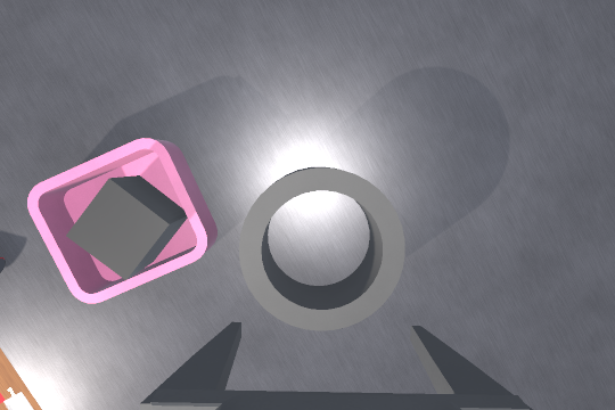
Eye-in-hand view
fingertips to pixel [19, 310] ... 27.0 cm.
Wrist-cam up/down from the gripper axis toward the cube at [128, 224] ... Up.
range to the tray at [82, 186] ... 28.3 cm.
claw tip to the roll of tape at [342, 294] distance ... 12.1 cm.
